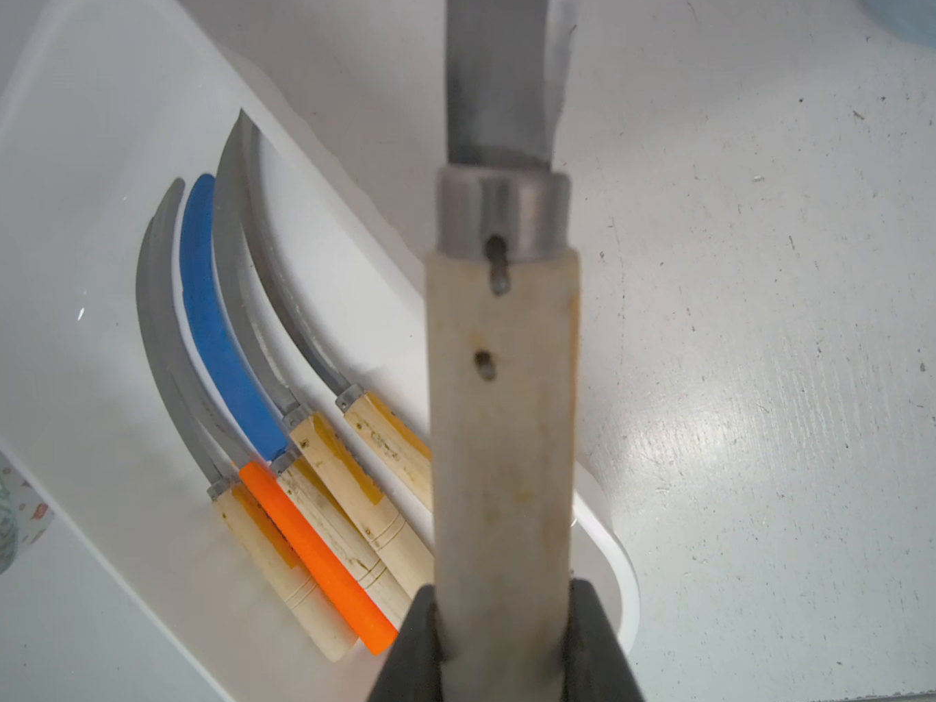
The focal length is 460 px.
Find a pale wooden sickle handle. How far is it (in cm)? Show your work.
Position in the image: (244, 515)
Opposite edges: (225, 491), (345, 653)
Span in the image = sqrt((345 - 225)^2 + (653 - 491)^2) = 202 px
Physical span ≈ 12.4 cm
Depth = focal length * physical span / span in the image = 460 * 12.4 / 202 = 28.2 cm
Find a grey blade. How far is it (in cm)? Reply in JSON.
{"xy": [280, 295], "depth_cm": 26.2}
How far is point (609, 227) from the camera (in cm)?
21.8
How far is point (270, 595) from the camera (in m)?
0.300
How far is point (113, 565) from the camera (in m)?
0.265
